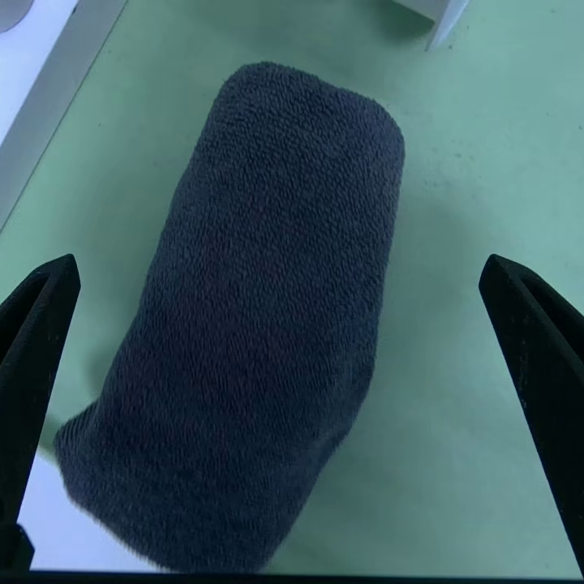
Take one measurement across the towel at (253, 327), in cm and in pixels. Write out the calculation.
Actual span ≈ 6.4 cm
Opposite edges: (147, 277), (370, 383)
Span in the image = √((370 - 147)² + (383 - 277)²) = 247 px
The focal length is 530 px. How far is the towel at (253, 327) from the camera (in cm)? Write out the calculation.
Distance = focal length × actual span / span in the image = 530 × 6.4 / 247 = 13.7 cm
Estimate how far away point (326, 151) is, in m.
0.12
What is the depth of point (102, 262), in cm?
18.3
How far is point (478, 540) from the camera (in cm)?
17.0
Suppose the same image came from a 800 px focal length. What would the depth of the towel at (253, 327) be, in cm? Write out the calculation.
Distance = focal length × actual span / span in the image = 800 × 6.4 / 247 = 20.7 cm
